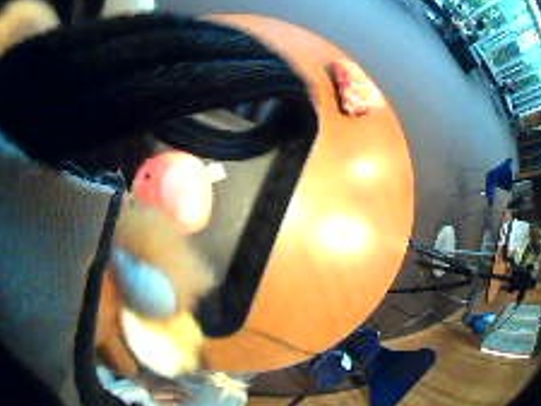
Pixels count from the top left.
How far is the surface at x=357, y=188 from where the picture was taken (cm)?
Around 39.9 centimeters.
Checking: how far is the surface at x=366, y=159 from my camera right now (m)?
Around 0.407 meters.
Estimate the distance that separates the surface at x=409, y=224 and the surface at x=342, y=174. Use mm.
Around 296 millimeters.
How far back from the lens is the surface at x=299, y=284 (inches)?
Around 14.5 inches.
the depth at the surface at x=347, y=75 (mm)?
Around 361 millimeters.
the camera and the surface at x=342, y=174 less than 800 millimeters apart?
Yes.
